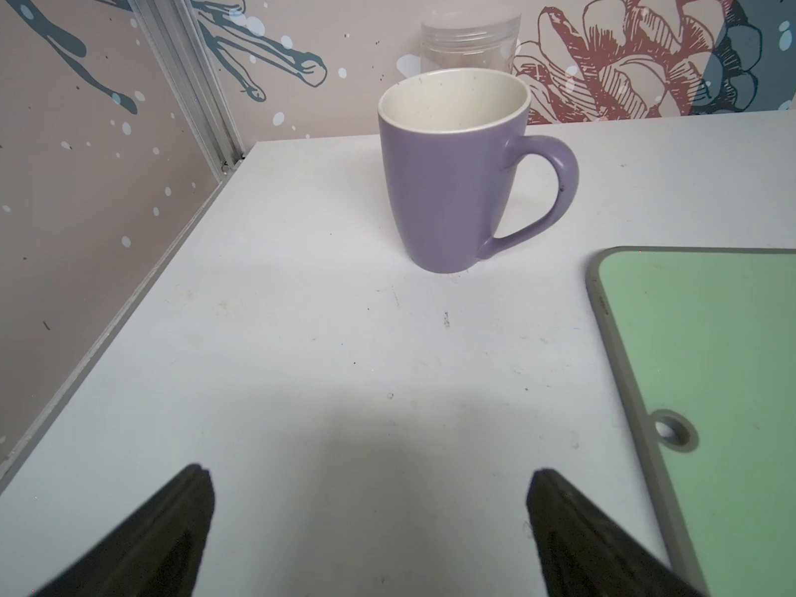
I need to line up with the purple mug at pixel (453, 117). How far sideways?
About 5.2 centimeters to the right.
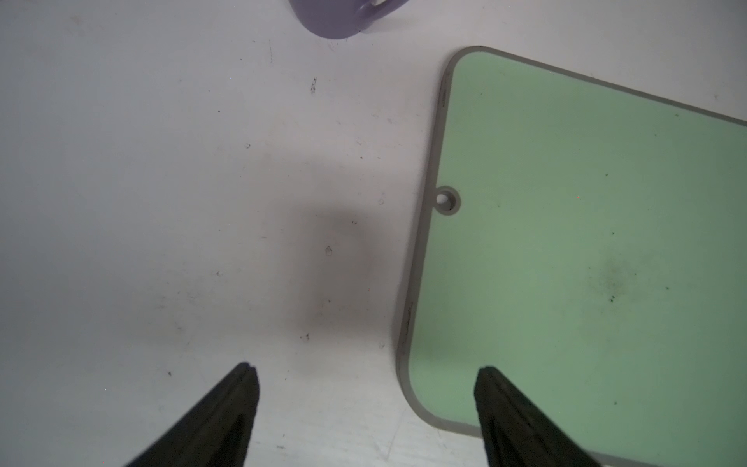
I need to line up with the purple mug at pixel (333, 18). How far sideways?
About 2.5 centimeters to the left.
